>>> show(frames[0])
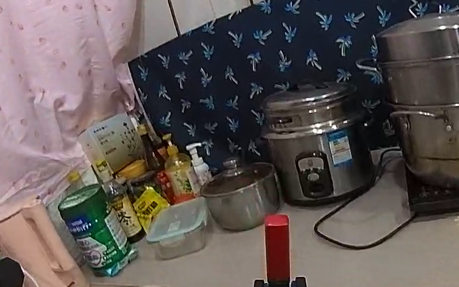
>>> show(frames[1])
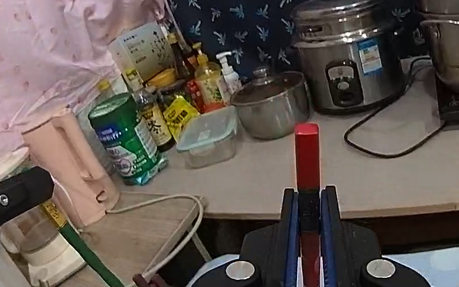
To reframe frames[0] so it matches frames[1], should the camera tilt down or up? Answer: down
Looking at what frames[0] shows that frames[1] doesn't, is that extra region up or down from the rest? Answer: up
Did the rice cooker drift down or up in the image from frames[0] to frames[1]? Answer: up
